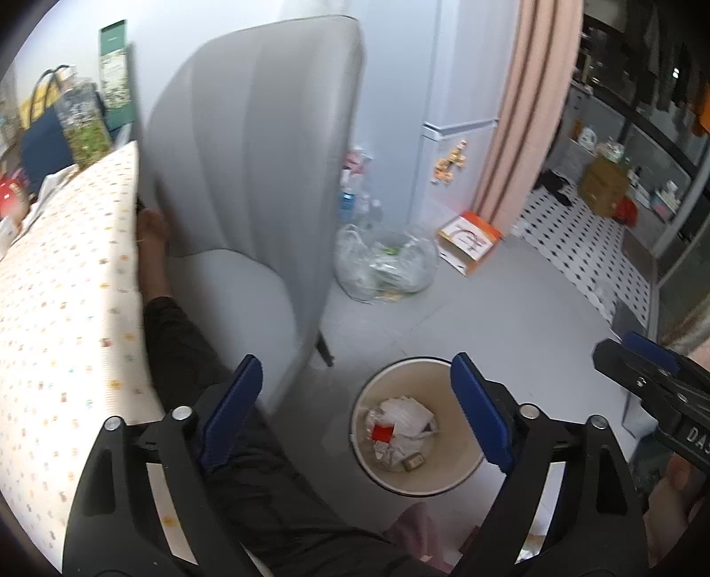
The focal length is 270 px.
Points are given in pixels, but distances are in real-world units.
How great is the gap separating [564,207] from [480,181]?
107.9cm

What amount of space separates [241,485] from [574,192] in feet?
8.855

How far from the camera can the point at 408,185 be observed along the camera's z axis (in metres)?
0.887

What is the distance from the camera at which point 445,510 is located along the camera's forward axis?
0.572 metres

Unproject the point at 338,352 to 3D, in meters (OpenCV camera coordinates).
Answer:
(-0.055, 0.226, 0.888)

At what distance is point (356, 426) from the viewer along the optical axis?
1.256 feet

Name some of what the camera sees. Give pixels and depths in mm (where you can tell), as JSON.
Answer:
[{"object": "round cream trash bin", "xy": [461, 465], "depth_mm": 372}, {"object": "dotted cloth", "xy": [57, 302]}, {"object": "red-and-white wrapper", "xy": [384, 432], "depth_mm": 561}]

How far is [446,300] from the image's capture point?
101.7cm

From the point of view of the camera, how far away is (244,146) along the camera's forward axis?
15.43 inches

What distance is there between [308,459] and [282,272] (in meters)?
0.572

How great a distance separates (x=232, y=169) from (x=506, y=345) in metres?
1.025

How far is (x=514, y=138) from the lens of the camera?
2.729 feet

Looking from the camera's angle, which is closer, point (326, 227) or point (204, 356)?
point (326, 227)

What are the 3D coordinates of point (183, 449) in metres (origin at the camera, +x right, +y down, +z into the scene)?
(-0.046, 0.044, 0.052)

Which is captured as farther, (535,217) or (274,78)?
(535,217)

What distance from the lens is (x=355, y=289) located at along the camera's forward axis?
0.955 m

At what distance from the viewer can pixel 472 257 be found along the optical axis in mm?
1017

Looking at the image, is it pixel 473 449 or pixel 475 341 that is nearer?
pixel 473 449
